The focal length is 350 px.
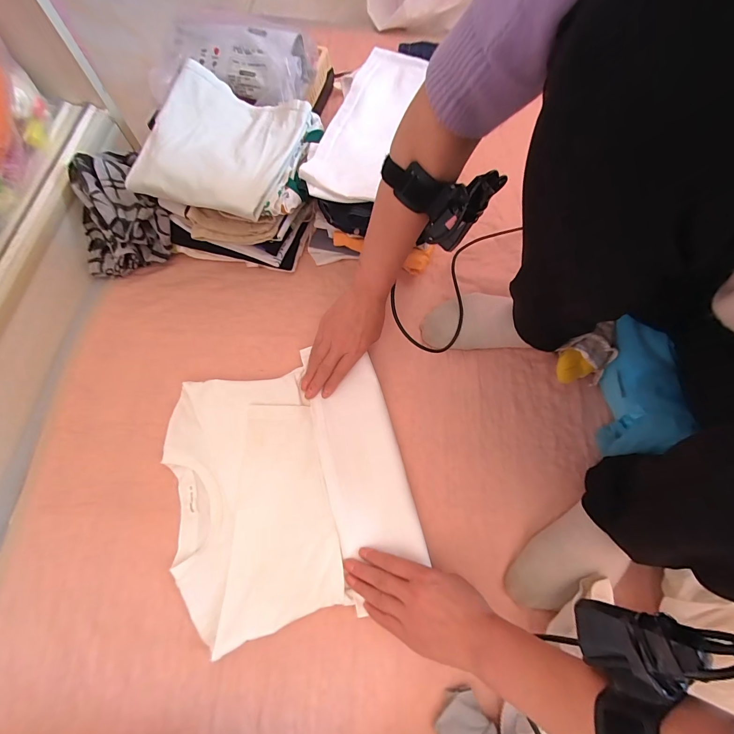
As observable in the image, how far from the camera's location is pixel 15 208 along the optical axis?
0.461 metres

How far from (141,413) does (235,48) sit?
22.74 inches

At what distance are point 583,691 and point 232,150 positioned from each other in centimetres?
66.5

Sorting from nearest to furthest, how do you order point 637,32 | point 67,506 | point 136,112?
point 637,32 < point 67,506 < point 136,112

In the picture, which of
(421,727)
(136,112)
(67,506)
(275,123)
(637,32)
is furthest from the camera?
(136,112)

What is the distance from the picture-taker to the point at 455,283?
553 mm

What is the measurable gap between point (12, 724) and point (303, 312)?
56.9cm

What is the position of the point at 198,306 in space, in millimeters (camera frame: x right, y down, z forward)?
(-260, -94, 539)

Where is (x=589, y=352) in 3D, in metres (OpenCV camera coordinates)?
(0.291, -0.019, 0.454)

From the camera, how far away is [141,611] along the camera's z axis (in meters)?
0.403

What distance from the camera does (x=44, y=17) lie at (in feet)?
1.417

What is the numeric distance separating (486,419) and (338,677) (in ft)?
1.161

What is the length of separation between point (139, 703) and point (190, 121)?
70.1 cm

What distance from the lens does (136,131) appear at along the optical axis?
0.729 metres

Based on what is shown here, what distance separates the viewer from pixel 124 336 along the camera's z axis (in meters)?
0.510

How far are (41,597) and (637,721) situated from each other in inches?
22.91

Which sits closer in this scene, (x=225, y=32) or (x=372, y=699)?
(x=372, y=699)

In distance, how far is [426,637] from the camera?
0.348m

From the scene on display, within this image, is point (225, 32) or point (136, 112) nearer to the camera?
point (225, 32)

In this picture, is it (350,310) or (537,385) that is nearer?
(350,310)

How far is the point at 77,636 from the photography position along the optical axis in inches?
15.66

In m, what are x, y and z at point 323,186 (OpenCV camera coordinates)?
(-0.057, -0.236, 0.454)

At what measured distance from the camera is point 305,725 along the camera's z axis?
37.7cm
